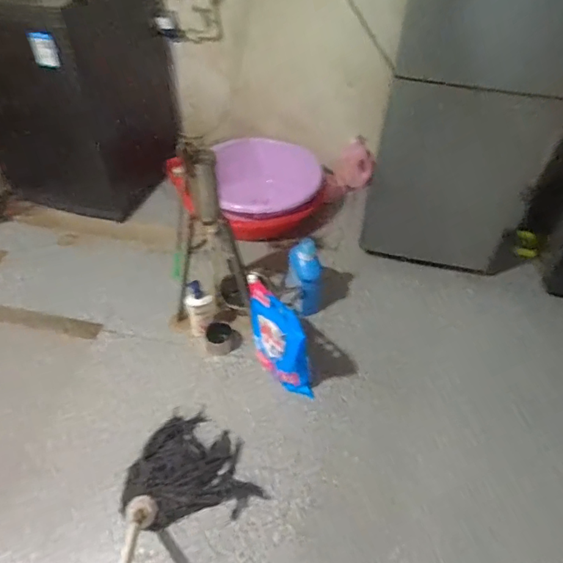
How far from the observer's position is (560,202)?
179.6 centimetres

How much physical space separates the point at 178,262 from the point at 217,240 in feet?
0.52

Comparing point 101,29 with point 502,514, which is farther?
point 101,29

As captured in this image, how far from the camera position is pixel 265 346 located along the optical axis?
1.53 m

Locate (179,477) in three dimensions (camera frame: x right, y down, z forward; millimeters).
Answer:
(-292, 562, 1346)

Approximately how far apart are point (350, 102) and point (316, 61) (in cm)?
22.5

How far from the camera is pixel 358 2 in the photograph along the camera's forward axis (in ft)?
5.63

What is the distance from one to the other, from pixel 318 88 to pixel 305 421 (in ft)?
4.73

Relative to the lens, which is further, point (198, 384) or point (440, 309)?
point (440, 309)

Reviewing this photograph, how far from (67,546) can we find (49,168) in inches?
62.18

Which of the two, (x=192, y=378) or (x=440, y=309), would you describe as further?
(x=440, y=309)

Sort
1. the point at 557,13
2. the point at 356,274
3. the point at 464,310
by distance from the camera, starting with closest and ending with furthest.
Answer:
the point at 557,13 → the point at 464,310 → the point at 356,274

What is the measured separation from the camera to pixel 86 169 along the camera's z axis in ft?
6.97

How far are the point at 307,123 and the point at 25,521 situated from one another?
1.90 m

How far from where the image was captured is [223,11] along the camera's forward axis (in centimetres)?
191.2

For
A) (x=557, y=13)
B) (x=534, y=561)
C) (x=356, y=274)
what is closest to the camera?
(x=534, y=561)

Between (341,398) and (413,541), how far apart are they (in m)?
0.45

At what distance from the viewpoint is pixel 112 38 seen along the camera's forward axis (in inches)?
73.52

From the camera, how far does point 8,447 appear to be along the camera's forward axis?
1.50 meters

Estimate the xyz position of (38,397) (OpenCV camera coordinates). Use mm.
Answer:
(-831, 395, 1601)

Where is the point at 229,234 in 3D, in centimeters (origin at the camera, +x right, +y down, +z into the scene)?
(-16.5, -15.1, 149.5)

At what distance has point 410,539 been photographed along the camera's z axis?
1.28m

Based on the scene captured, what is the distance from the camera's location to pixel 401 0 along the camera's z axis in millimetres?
1590
